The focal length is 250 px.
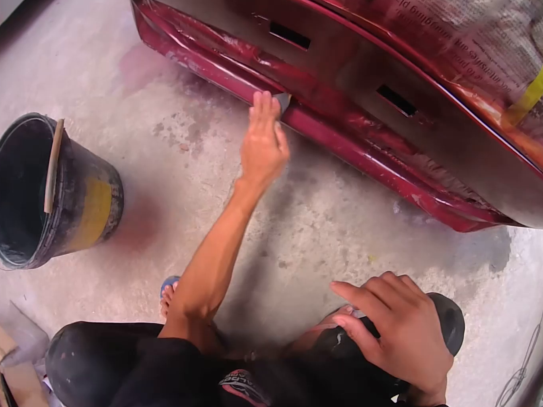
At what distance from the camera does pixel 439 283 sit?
69.7cm

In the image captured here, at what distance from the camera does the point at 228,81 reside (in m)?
0.440

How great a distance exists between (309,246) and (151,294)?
0.460 meters

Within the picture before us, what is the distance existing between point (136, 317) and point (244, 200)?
1.677 ft

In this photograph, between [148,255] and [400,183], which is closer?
[400,183]

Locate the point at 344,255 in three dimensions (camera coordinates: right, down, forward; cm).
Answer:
(20.5, 14.4, 65.6)

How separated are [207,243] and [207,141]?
35.1 centimetres

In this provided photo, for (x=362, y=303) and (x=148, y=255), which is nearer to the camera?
(x=362, y=303)

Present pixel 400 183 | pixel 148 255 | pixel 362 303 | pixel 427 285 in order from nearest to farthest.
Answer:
pixel 362 303 → pixel 400 183 → pixel 148 255 → pixel 427 285

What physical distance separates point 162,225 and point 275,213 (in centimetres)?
30.4

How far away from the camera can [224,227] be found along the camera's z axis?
405mm

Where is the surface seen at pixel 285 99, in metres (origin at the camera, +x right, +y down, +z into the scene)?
(0.025, -0.196, 0.432)

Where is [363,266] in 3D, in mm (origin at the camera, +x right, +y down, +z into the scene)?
(266, 180, 654)

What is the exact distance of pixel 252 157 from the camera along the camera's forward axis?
42.8cm

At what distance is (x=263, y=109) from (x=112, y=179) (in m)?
0.426

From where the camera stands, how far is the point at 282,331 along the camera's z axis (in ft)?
1.979

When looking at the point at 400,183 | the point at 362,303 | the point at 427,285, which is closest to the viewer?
the point at 362,303

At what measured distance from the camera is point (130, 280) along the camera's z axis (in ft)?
1.927

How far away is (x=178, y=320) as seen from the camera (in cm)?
30.2

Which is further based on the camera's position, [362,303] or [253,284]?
[253,284]

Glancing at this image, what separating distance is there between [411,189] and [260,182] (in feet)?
1.032

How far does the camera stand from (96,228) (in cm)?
45.8

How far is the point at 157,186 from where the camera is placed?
0.620m
